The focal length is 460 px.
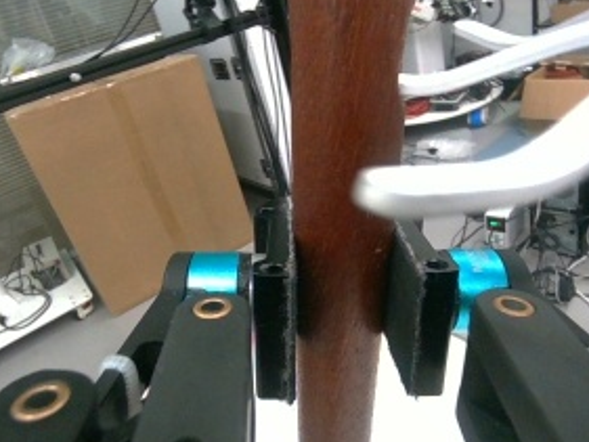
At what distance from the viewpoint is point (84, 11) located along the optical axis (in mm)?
2293

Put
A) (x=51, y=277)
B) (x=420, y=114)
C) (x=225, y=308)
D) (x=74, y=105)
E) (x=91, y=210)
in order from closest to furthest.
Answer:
(x=225, y=308)
(x=74, y=105)
(x=91, y=210)
(x=51, y=277)
(x=420, y=114)

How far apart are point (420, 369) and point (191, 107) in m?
1.916

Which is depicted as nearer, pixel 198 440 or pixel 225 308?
pixel 198 440

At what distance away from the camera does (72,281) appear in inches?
81.79

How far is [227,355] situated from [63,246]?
255.2 centimetres

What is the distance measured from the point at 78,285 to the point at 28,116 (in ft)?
2.642

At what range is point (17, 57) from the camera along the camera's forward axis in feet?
5.784

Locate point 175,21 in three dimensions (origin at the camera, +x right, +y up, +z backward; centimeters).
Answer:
(-61.7, 102.9, -232.6)

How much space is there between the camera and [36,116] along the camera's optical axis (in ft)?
5.240

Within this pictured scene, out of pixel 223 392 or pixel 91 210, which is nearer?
pixel 223 392

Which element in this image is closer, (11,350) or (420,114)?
(11,350)

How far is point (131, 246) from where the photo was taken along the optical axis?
6.330 ft

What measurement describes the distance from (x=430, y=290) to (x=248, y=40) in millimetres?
1402

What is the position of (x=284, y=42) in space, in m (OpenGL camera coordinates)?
(-0.031, 0.512, -1.302)

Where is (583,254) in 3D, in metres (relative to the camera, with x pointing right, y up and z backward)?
(0.988, -0.115, -1.566)

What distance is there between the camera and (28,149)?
161.8cm

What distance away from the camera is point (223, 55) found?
215.5cm

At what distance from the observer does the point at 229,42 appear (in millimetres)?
2071

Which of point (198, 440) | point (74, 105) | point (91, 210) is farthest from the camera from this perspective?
point (91, 210)

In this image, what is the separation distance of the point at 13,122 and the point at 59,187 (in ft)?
0.911

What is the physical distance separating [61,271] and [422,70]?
2.419m

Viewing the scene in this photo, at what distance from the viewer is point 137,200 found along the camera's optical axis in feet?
6.163
